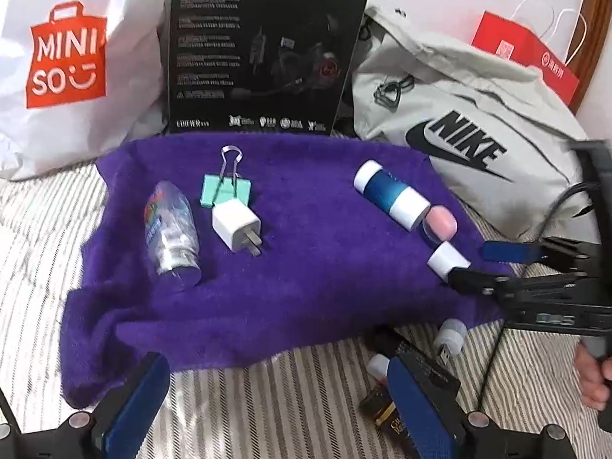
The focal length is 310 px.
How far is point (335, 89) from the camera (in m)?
0.323
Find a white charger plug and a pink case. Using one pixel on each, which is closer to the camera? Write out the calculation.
White charger plug: at (235, 225), depth ≈ 21.8 cm
Pink case: at (441, 225), depth ≈ 25.6 cm
Compare the depths: 21.8 < 25.6
Answer: white charger plug
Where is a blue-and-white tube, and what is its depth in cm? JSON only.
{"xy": [391, 196], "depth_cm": 27.1}
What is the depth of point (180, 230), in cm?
20.4
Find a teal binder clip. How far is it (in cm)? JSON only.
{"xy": [225, 188], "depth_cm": 25.7}
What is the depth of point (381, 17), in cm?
25.4
